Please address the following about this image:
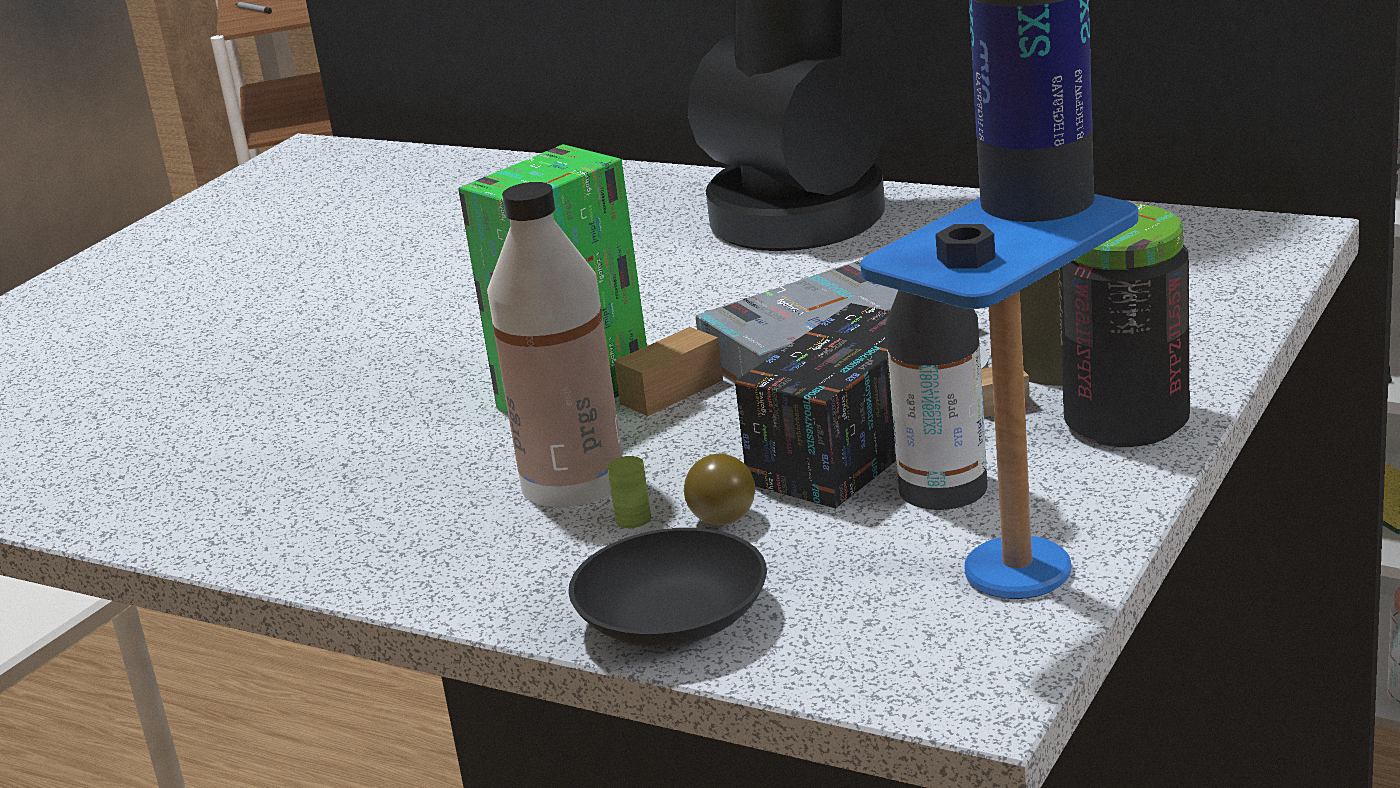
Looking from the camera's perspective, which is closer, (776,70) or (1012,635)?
(1012,635)

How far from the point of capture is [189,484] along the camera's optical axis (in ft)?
4.471

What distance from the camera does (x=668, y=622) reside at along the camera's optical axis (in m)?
1.138

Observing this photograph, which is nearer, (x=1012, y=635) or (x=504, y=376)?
(x=1012, y=635)

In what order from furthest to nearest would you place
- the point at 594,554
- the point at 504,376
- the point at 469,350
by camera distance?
the point at 469,350 → the point at 504,376 → the point at 594,554

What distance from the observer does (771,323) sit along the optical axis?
4.595ft

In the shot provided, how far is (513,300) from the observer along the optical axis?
4.005ft

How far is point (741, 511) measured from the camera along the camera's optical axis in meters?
1.220

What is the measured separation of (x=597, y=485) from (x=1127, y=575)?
33.3 cm

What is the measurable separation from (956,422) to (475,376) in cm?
40.9

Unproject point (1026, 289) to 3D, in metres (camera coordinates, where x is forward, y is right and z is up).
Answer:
(1.329, 0.211, 0.067)

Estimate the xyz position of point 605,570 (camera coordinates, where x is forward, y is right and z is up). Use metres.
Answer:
(1.170, -0.054, -0.100)

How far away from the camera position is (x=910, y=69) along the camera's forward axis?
1735mm

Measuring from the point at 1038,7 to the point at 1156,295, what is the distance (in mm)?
259

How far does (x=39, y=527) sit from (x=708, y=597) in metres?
0.467

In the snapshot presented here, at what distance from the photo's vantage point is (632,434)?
1.356m

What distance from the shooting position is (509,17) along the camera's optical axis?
6.268 feet
